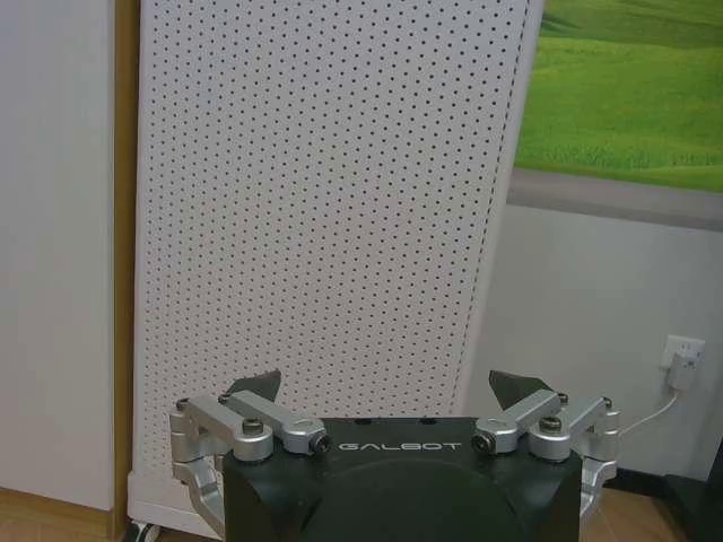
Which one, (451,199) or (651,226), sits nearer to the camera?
(451,199)

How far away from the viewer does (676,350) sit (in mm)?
1055

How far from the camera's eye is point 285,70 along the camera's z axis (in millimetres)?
601

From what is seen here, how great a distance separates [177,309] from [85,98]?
334 millimetres

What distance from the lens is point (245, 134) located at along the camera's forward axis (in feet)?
2.059

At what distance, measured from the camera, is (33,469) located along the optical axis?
0.795 metres

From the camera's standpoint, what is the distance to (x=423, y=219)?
0.615 m

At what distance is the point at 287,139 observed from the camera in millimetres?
620

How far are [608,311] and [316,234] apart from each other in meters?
0.800

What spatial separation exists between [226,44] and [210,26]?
32 millimetres

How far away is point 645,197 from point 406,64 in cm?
73.2

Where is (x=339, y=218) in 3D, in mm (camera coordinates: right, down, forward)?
(-31, -84, 632)

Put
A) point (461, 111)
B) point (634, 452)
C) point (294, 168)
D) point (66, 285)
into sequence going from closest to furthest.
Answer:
1. point (461, 111)
2. point (294, 168)
3. point (66, 285)
4. point (634, 452)

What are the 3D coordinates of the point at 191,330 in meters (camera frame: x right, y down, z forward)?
(-0.271, 0.084, 0.708)

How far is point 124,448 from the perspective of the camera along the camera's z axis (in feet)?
2.559

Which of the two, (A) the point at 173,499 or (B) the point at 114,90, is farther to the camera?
(A) the point at 173,499

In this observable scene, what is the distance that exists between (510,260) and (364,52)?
665 millimetres

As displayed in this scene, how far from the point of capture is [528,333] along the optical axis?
111.3cm

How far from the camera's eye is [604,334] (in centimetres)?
108.3

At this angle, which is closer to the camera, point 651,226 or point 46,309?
point 46,309

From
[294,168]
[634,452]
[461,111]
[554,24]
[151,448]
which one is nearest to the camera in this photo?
[461,111]

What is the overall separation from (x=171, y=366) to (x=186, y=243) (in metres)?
0.210

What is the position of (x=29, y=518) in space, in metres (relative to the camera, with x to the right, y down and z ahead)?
(-0.631, 0.460, 0.843)
